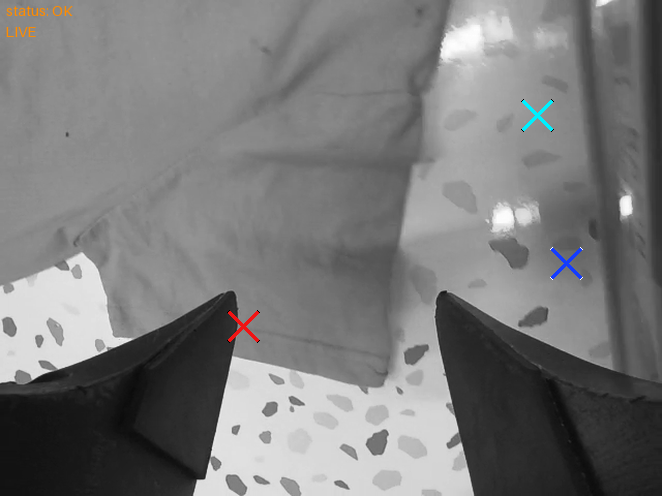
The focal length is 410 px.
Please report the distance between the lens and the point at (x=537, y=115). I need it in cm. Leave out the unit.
16.9
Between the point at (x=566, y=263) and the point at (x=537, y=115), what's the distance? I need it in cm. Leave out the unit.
6.8
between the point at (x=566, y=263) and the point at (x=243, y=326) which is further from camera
point at (x=243, y=326)
